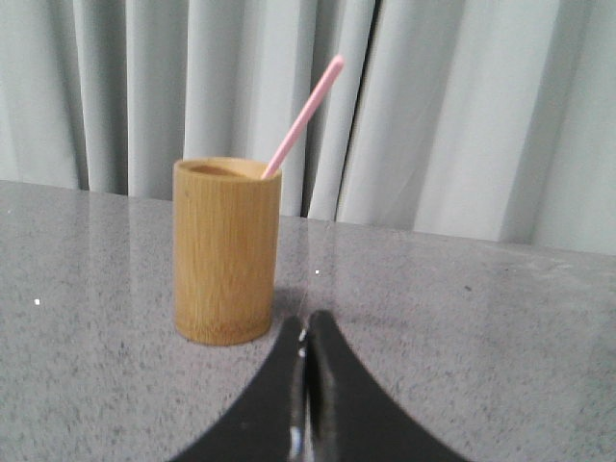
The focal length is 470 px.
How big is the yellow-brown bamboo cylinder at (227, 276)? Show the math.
Physical size: about 15.0 cm
Opposite edges: (227, 158), (227, 344)
Apparent size = 344 - 158 = 186 px
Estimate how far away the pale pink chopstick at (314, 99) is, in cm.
32.6
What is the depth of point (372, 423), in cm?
6.9
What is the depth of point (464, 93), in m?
0.657
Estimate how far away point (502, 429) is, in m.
0.300
